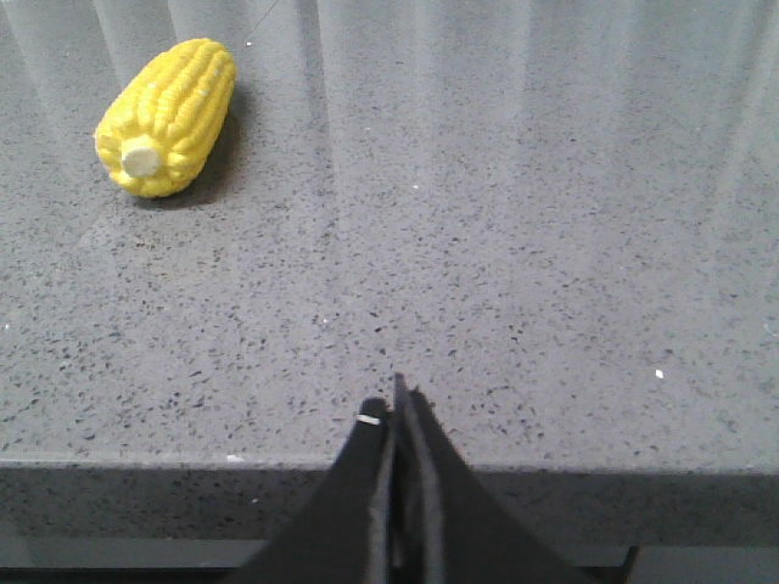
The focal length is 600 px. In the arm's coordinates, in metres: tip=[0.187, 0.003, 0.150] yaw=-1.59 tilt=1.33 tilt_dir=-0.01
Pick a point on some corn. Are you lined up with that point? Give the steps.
Corn: pixel (167, 116)
Where the gripper would land if it went straight down: (411, 570)
Error right in the picture ~ -0.101 m
Error up in the picture ~ 0.185 m
Picture right, in the arm's axes = (cos(yaw), sin(yaw)) = (cos(-1.59), sin(-1.59)) = (-0.019, -1.000)
Picture up, in the arm's axes = (-sin(yaw), cos(yaw)) = (1.000, -0.019)
Move = error right * picture right + error up * picture up = -0.101 * (-0.019, -1.000) + 0.185 * (1.000, -0.019) = (0.187, 0.097) m
Target = tip + move = (0.187, 0.003) + (0.187, 0.097) = (0.374, 0.100) m
Distance to move = sqrt(0.187**2 + 0.097**2) = 0.211 m
Lined up (within 0.02 m)? 0.211 >= 0.02, so no
